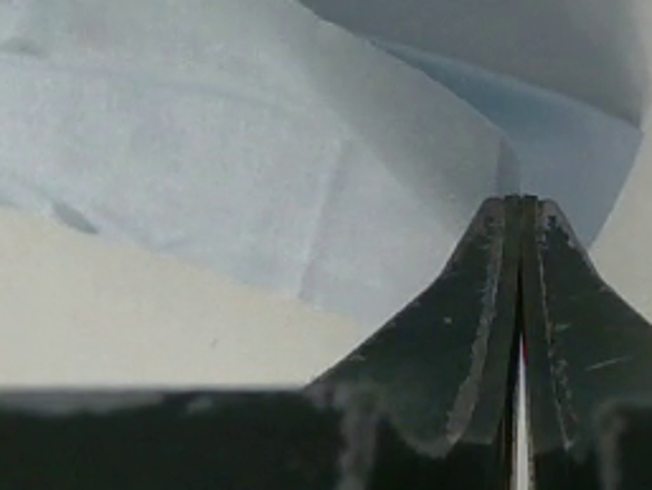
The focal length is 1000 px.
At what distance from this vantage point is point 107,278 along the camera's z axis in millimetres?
240

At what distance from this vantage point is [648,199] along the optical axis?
18.5cm

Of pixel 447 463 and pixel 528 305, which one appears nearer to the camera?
pixel 447 463

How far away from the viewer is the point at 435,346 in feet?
0.30

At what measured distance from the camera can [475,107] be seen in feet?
0.59

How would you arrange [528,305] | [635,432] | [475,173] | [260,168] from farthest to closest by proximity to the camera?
[260,168] > [475,173] > [528,305] > [635,432]

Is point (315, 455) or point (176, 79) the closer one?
point (315, 455)

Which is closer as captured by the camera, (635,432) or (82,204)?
(635,432)

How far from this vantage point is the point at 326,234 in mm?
213

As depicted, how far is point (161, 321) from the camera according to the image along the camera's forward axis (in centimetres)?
24.4

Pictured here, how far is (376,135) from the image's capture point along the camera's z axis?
19.0cm

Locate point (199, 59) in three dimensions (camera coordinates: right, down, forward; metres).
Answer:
(-0.023, -0.035, 0.192)

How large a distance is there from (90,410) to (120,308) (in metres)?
0.21

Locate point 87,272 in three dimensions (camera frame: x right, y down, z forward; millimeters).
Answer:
(-52, 5, 241)

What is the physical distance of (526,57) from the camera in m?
0.17

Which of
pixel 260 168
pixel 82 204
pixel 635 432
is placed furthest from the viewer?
pixel 82 204

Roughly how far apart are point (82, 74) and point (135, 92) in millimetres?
11

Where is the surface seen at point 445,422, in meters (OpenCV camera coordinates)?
(0.009, 0.013, 0.073)

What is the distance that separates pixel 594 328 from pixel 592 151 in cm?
9.6

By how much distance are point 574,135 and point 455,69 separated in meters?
0.03

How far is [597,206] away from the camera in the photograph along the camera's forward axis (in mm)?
188

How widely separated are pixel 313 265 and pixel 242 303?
2.2cm
